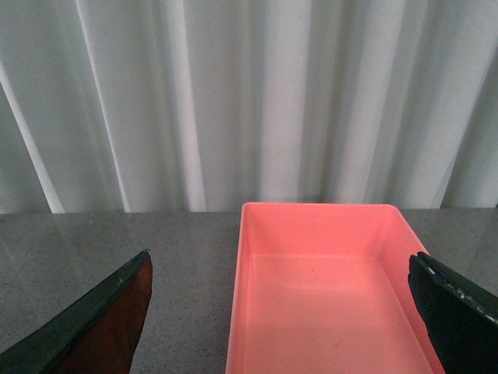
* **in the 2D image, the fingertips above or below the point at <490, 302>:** above
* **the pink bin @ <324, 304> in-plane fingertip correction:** right: 0.101m, then down: 0.300m
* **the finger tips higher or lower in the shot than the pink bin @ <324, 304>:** higher
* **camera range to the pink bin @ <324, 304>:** 0.452m
